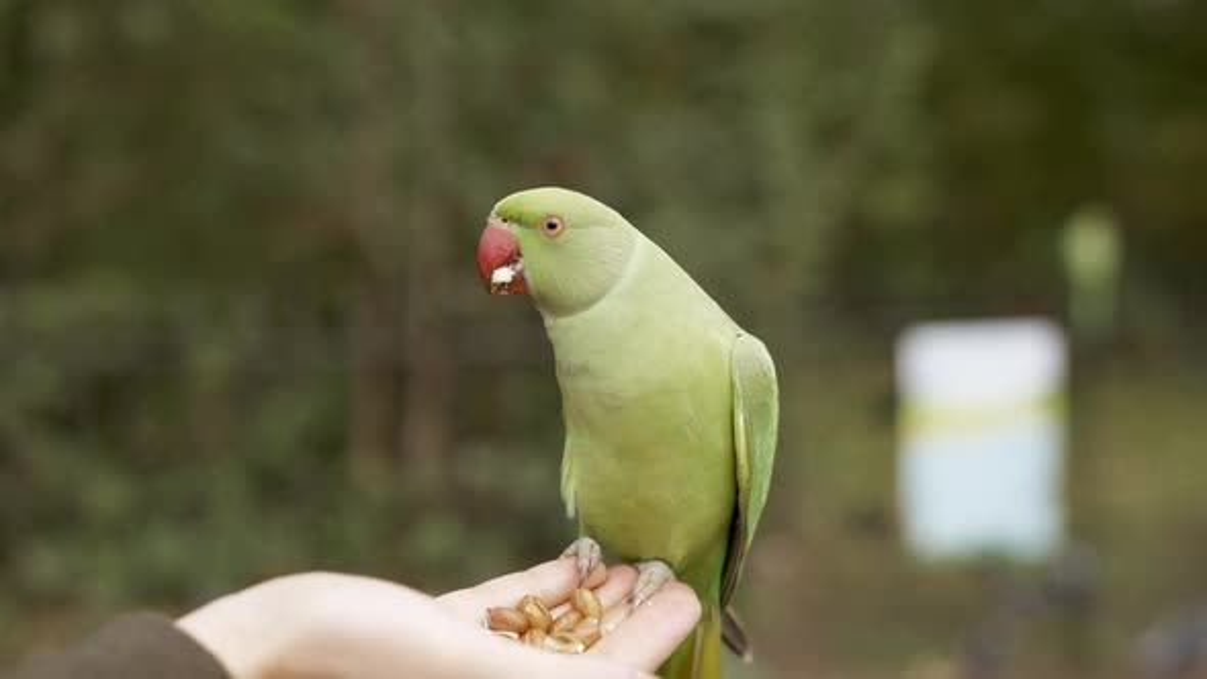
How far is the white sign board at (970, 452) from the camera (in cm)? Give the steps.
Edge pixels: (979, 320), (979, 554)
True size ≈ 17.8 cm
Apparent size = 554 - 320 = 234 px
Focal length ≈ 3600 px
Depth = focal length × true size / apparent size = 3600 × 17.8 / 234 = 273.8 cm
